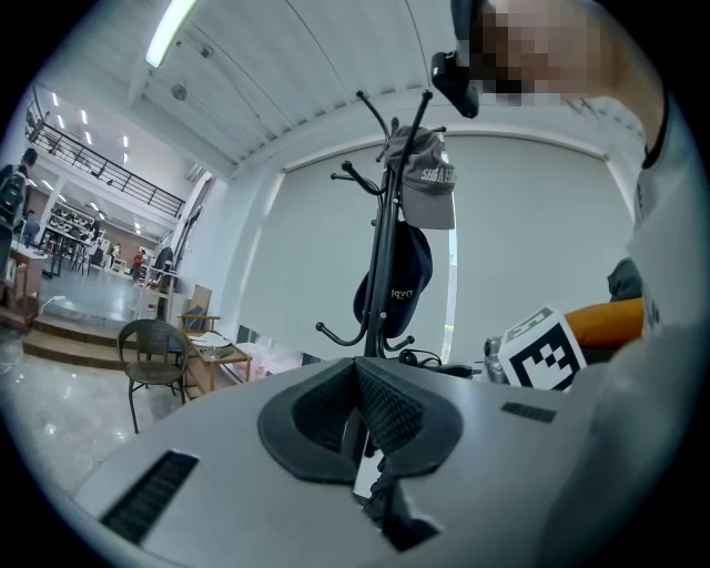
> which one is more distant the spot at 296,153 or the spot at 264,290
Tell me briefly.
I'd go with the spot at 296,153.
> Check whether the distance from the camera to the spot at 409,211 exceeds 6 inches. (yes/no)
Yes.
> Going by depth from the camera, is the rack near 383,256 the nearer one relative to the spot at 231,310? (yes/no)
Yes.
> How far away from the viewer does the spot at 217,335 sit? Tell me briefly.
About 41.5 inches.
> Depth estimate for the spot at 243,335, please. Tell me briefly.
The depth is 56.5 inches.
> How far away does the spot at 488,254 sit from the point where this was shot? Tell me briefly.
I'd say 29.7 inches.
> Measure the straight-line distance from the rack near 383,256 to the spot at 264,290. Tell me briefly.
Just about 51.7 inches.
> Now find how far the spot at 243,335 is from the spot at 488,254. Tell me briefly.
Just about 80.8 inches.
